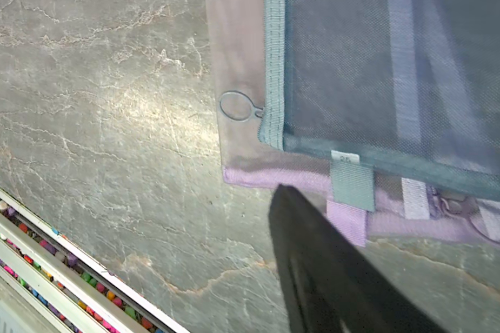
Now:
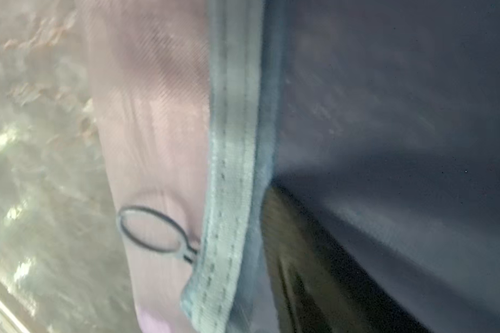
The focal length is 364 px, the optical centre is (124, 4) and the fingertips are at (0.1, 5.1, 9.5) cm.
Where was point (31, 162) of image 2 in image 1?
[114, 101]
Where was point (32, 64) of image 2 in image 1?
[131, 36]
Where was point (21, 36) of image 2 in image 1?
[128, 22]
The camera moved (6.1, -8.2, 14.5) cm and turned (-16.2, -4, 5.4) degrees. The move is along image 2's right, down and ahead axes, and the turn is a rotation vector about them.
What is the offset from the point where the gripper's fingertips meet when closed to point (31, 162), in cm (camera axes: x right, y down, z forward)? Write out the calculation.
Same point in image 1: (114, 101)
Lens distortion: small
Corrected for the turn = (114, 101) rotated by (16.2, 4, -5.4) degrees = (144, -5)
Parallax in y = -5 − 162 = -167 px
Pixels from centre = -5 − 4 = -9 px
Depth = (focal length × move down − pixels from centre × move ahead) ÷ parallax = (364 × (-8.2) − (-9) × 14.5) ÷ (-167) = (-2984.8 − (-130.5)) ÷ (-167) = -2854.3 ÷ (-167) = 17.1 cm
Right of the camera ≈ -4.4 cm
Down from the camera ≈ 6.9 cm
From the fingertips = (right, down, depth) − fingertips = (-4.4, 6.9, 17.1) − (0.1, 5.1, 9.5) = (-4.5, 1.8, 7.6) cm
Would the fingertips close on that exact spot? no
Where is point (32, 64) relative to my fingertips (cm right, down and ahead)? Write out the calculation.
Same point in image 1: (131, 36)
Lens distortion: small
Corrected for the turn = (131, 36) rotated by (16.2, 4, -5.4) degrees = (155, -70)
Parallax in y = -70 − 64 = -134 px
Pixels from centre = -70 − 4 = -74 px
Depth = (focal length × move down − pixels from centre × move ahead) ÷ parallax = (364 × (-8.2) − (-74) × 14.5) ÷ (-134) = (-2984.8 − (-1073)) ÷ (-134) = -1911.8 ÷ (-134) = 14.3 cm
Right of the camera ≈ -3.6 cm
Down from the camera ≈ 2.2 cm
From the fingertips = (right, down, depth) − fingertips = (-3.6, 2.2, 14.3) − (0.1, 5.1, 9.5) = (-3.7, -2.9, 4.8) cm
Would the fingertips close on that exact spot? no
